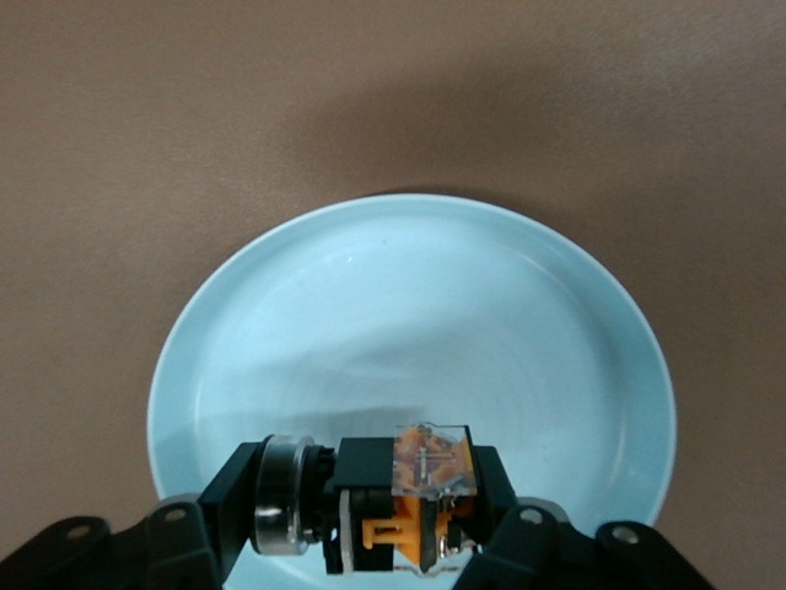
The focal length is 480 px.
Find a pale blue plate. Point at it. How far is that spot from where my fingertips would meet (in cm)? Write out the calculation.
Where the fingertips would meet: at (367, 480), depth ≈ 16.4 cm
Pale blue plate: at (375, 314), depth ≈ 16.9 cm
Ahead = object depth − fingertip depth = 16.9 − 16.4 = 0.5 cm
Right of the fingertips ≈ 0.3 cm
Down from the fingertips ≈ -5.7 cm
Distance = √(ahead² + right² + down²) = √(0.5² + 0.3² + (-5.7)²) = 5.7 cm
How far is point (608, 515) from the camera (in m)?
0.182
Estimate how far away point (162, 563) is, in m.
0.087
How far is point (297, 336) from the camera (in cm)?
17.2
